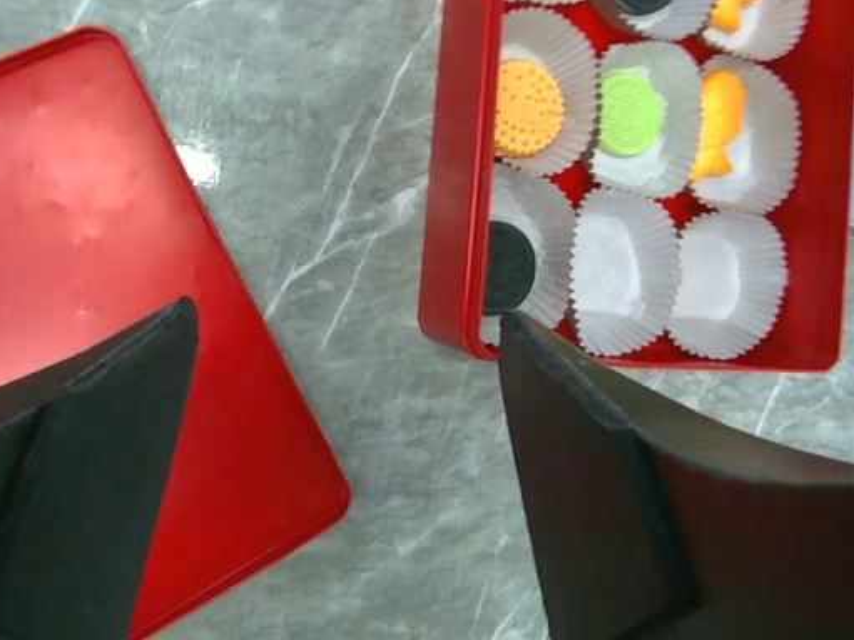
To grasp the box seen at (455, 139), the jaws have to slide right.
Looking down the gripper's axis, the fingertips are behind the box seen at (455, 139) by 145 millimeters.
